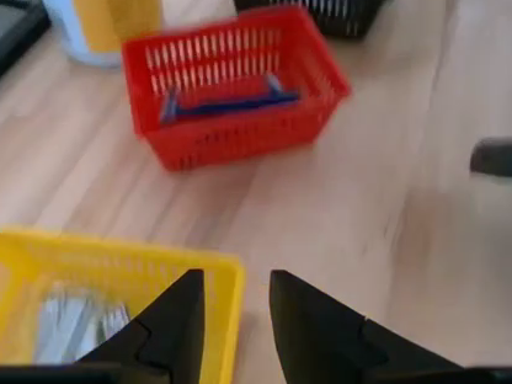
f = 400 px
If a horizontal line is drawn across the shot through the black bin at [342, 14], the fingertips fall below it.
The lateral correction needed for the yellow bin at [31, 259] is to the left.
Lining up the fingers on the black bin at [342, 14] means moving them 12 cm right and 11 cm up.
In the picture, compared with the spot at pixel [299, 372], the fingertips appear higher.
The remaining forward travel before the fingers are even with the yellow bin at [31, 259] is 13 cm.
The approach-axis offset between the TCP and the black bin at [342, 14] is 31 cm.
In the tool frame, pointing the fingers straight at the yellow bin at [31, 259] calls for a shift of 12 cm left and 5 cm down.
